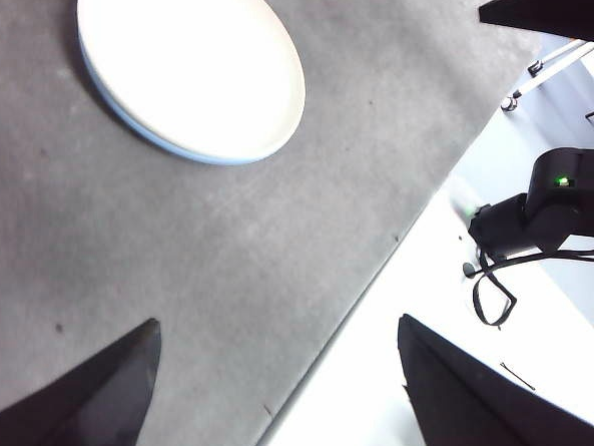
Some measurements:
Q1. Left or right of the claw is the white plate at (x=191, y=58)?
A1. Left for the white plate at (x=191, y=58).

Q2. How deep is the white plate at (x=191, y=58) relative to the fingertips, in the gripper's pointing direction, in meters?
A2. Estimated 0.332 meters.

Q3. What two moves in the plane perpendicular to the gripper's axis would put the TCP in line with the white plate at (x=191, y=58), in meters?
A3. Move the gripper 0.082 meters to the left and 0.063 meters up.

